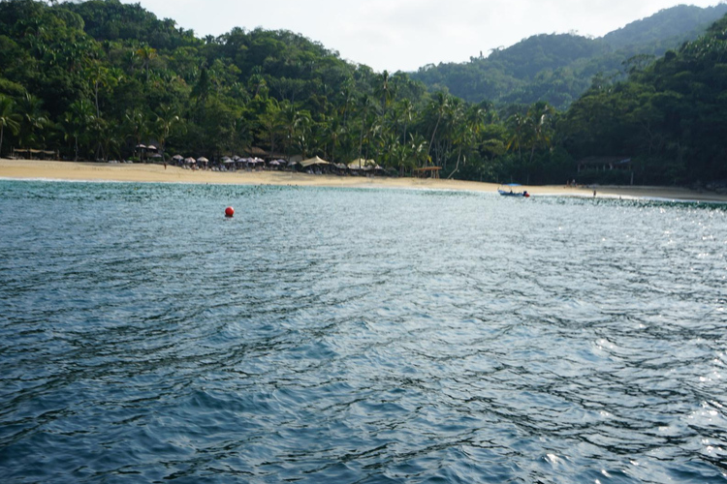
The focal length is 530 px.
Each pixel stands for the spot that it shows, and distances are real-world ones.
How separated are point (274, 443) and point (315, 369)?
248 cm

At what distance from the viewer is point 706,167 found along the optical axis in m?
80.0

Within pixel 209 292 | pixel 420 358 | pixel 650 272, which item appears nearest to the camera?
pixel 420 358

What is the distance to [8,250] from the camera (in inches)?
697

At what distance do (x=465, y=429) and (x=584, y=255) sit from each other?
18.3 m

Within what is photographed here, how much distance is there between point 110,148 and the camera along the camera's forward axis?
73.4 metres

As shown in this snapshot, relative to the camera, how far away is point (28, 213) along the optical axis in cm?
2748

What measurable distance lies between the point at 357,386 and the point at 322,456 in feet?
7.01

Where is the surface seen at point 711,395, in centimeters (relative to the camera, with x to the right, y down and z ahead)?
(559, 247, 854)

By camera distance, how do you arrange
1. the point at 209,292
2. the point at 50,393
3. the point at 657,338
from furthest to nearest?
the point at 209,292
the point at 657,338
the point at 50,393

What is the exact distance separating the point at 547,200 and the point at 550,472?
62862mm

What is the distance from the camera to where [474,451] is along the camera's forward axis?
21.5 feet

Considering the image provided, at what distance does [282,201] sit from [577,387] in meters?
38.2

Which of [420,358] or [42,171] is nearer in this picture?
[420,358]

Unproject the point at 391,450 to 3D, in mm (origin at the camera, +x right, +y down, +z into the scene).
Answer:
(339, 2566, 6499)

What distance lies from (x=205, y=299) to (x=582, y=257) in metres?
16.4

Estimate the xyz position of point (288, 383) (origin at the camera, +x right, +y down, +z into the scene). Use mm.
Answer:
(-1178, 2227, 8287)

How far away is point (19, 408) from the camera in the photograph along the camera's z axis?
7.01m

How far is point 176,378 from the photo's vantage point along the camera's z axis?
8222 millimetres

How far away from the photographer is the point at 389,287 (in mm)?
15475

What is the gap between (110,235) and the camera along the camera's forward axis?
22.1 meters

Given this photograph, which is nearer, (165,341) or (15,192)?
(165,341)

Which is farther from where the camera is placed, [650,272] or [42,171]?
[42,171]
